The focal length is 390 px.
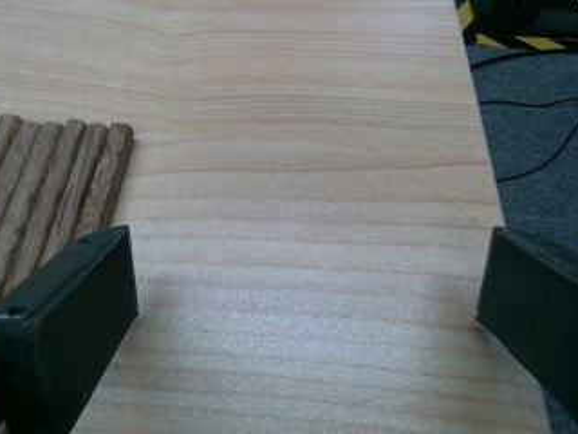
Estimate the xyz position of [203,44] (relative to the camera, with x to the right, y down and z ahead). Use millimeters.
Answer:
(-33, -66, 147)

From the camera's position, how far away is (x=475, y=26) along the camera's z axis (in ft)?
3.560

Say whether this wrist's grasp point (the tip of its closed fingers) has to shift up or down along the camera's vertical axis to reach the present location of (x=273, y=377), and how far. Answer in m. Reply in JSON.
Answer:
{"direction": "down", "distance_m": 0.031}

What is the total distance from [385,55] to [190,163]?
0.085 meters

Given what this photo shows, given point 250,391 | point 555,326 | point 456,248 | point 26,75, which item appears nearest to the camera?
point 555,326

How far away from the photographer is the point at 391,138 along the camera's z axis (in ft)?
0.431

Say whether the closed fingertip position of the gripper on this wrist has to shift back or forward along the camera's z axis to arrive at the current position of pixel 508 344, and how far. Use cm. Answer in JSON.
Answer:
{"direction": "back", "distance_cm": 2.9}

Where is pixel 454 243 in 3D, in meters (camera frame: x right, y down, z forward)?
(0.048, 0.008, 0.115)

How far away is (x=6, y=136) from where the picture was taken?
4.63 inches

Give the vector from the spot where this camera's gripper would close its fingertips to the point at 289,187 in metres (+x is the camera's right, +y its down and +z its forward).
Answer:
(-0.004, -0.018, 0.008)

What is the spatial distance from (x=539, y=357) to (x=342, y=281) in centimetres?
4.7

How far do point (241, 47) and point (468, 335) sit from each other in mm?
123

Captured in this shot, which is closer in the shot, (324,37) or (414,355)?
(414,355)

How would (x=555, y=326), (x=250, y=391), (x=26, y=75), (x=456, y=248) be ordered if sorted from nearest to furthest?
(x=555, y=326)
(x=250, y=391)
(x=456, y=248)
(x=26, y=75)

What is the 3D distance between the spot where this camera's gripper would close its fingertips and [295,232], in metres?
0.005

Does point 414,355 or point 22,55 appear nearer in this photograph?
point 414,355

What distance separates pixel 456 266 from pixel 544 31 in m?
1.266

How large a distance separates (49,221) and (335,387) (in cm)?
8.7

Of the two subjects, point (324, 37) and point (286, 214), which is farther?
point (324, 37)

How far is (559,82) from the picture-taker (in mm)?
1030

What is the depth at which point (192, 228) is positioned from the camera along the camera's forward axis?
0.368 ft

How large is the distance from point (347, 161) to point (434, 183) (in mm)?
28

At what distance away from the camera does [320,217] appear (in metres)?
0.116

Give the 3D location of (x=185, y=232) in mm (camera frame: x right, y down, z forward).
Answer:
(-30, 4, 112)

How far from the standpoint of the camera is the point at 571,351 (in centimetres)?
6.9

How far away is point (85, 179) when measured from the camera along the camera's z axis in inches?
4.37

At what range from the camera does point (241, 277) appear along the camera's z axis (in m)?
0.107
